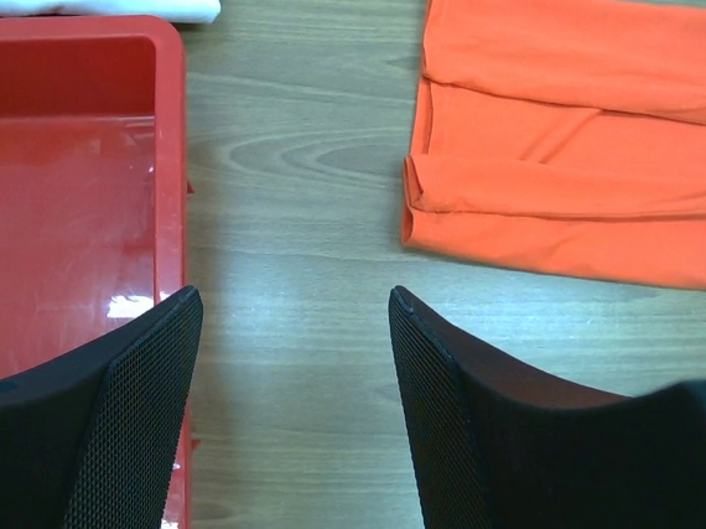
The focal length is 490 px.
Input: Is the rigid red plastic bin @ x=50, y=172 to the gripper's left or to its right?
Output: Left
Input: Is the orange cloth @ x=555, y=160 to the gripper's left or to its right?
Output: Right
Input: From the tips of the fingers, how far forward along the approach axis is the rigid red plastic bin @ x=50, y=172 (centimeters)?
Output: Approximately 14.2 cm
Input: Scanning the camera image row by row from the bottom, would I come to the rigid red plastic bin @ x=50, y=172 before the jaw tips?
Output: No
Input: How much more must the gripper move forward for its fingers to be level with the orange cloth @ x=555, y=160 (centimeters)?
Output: Approximately 16.7 cm
